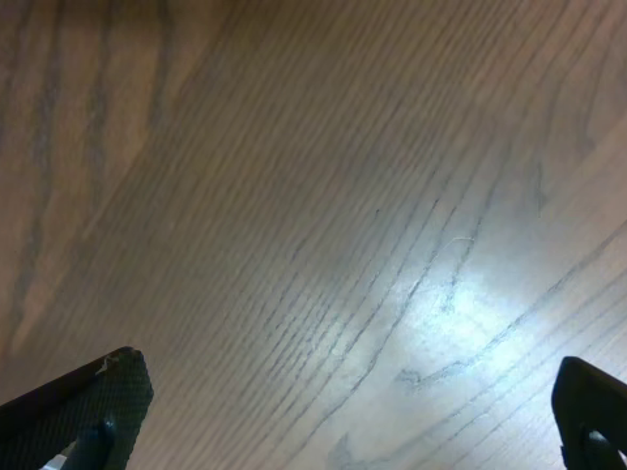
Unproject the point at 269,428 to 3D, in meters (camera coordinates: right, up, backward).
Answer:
(-0.025, -0.114, -0.251)

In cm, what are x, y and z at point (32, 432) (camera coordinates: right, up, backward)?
(-4.2, -3.0, -6.7)

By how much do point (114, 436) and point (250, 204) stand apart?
5.20 inches

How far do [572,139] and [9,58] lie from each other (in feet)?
0.845

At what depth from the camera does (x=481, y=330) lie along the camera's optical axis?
0.234 m

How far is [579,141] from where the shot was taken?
0.660 ft

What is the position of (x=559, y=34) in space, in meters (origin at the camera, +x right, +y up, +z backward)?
(0.113, 0.092, -0.185)

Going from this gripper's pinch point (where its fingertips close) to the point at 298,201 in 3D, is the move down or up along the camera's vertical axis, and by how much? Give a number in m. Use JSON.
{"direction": "up", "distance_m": 0.051}

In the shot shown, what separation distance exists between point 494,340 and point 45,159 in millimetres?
246

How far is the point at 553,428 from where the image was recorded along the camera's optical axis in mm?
259

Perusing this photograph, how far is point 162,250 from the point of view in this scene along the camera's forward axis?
0.214 m

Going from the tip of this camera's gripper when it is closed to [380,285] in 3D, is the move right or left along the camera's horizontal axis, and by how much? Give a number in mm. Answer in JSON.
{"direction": "right", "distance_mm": 29}

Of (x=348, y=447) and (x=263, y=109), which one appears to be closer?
(x=263, y=109)

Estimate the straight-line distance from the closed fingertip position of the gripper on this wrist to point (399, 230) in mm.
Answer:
130

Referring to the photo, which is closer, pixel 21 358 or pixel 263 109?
pixel 263 109

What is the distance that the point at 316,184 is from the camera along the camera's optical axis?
0.205 metres

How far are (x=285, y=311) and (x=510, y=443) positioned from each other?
0.563 ft

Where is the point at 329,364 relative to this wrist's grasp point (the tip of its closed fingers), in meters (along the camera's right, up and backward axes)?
(0.003, -0.038, -0.143)

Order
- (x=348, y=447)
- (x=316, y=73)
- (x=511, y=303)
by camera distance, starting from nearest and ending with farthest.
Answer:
(x=316, y=73), (x=511, y=303), (x=348, y=447)

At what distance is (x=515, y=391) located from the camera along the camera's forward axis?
24.8 cm

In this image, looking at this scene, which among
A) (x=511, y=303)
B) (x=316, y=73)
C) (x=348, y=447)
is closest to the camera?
(x=316, y=73)

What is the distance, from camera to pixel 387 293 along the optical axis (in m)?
0.224

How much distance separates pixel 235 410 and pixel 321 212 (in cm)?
12.7

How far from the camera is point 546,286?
22.6 cm

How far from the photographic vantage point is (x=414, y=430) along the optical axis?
0.254 metres

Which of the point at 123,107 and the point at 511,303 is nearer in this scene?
the point at 123,107

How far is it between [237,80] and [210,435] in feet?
0.645
